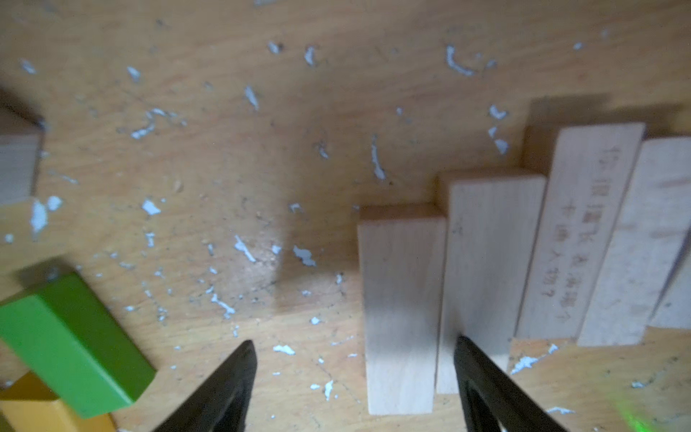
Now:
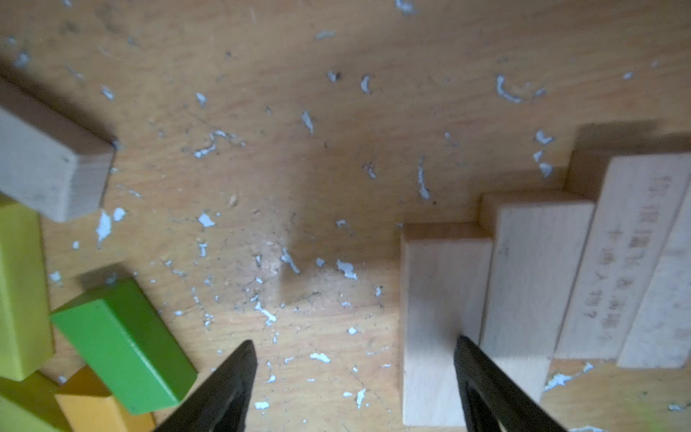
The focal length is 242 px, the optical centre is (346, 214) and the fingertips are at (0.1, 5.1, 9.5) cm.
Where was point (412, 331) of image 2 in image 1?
[371, 317]
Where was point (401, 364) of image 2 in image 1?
[365, 353]
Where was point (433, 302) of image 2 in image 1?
[390, 286]
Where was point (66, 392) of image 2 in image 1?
[9, 398]
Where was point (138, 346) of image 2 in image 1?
[82, 345]
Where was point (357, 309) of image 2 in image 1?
[318, 298]
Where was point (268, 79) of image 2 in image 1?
[205, 50]
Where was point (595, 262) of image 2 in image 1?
[550, 239]
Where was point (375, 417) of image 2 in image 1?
[345, 409]
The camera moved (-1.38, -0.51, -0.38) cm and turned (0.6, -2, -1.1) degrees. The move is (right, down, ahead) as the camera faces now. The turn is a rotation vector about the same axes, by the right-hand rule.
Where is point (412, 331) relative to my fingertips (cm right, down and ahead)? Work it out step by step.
Same point in image 1: (371, 317)
Lens distortion: small
Without the rotation = (371, 317) rotated by (-0.6, 2, 1.1) degrees = (378, 321)
Shift in x = 378 - 412 = -34 px
Pixels from centre = 378 - 346 = 32 px
Depth = (focal length × move right - pixels from centre × move ahead) / shift = (242 × (-1.38) - 32 × (-0.38)) / (-34) = (-333.96 - (-12.16)) / (-34) = -321.8 / (-34) = 9.5 cm
Right of the camera ≈ 2.6 cm
Down from the camera ≈ 4.2 cm
From the fingertips = (right, down, depth) - fingertips = (2.6, 4.2, 9.5) - (0.1, 5.1, 9.5) = (2.5, -0.9, 0.0) cm
Between the fingers? maybe
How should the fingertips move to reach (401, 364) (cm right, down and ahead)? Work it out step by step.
Same point in image 1: (365, 353)
Lens distortion: small
Without the rotation = (365, 353) rotated by (-0.6, 2, 1.1) degrees = (371, 357)
Shift in x = 371 - 401 = -30 px
Pixels from centre = 371 - 346 = 25 px
Depth = (focal length × move right - pixels from centre × move ahead) / shift = (242 × (-1.38) - 25 × (-0.38)) / (-30) = (-333.96 - (-9.5)) / (-30) = -324.46 / (-30) = 10.8 cm
Right of the camera ≈ 2.5 cm
Down from the camera ≈ 6.2 cm
From the fingertips = (right, down, depth) - fingertips = (2.5, 6.2, 10.8) - (0.1, 5.1, 9.5) = (2.4, 1.1, 1.3) cm
Between the fingers? maybe
